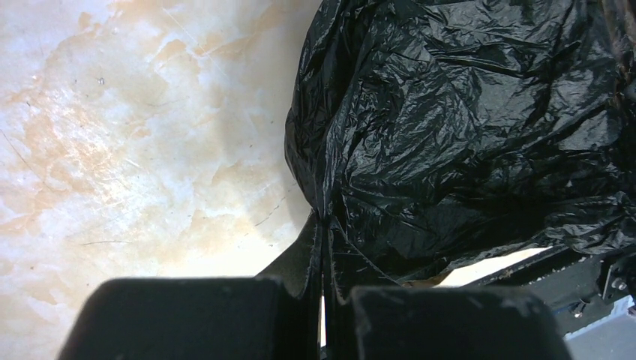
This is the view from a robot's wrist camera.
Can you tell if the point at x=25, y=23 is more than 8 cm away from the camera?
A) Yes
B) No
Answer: A
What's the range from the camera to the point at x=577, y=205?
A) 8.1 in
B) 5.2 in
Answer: A
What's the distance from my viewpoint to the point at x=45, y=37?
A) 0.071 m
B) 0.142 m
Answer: B
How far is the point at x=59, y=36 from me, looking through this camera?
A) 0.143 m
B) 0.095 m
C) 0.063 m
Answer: A
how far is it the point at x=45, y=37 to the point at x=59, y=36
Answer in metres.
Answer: 0.005 m.
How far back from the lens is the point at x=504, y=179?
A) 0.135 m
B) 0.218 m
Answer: B
